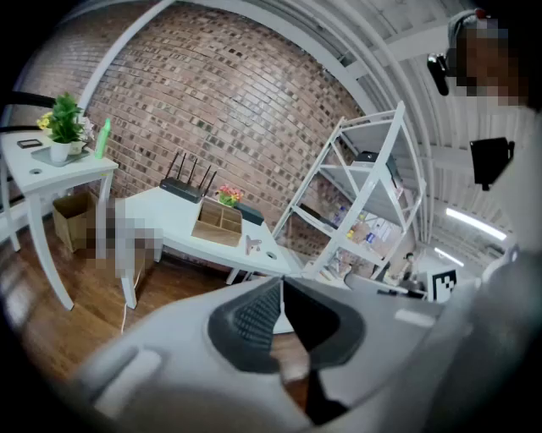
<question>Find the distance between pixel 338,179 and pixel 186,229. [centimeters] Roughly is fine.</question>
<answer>The distance of pixel 338,179 from pixel 186,229 is about 116 centimeters.</answer>
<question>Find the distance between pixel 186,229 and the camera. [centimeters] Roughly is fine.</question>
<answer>Pixel 186,229 is at a depth of 44 centimeters.</answer>
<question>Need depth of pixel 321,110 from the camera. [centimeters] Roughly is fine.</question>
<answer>Pixel 321,110 is at a depth of 89 centimeters.</answer>
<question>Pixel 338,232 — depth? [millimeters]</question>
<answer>Pixel 338,232 sits 583 millimeters from the camera.</answer>
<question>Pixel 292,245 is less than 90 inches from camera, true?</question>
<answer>yes</answer>
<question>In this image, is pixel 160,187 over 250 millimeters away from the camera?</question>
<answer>yes</answer>
